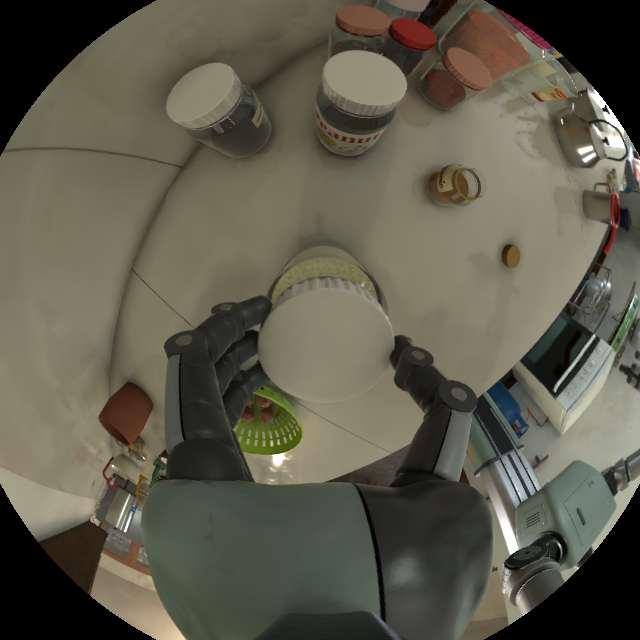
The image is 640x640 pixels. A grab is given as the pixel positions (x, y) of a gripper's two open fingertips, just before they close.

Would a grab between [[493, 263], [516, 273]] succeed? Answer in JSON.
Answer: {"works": false, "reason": "slips"}

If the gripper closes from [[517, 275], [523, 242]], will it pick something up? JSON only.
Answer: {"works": false, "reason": "misses"}

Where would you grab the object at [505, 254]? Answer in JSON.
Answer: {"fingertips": [[505, 272], [512, 238]]}

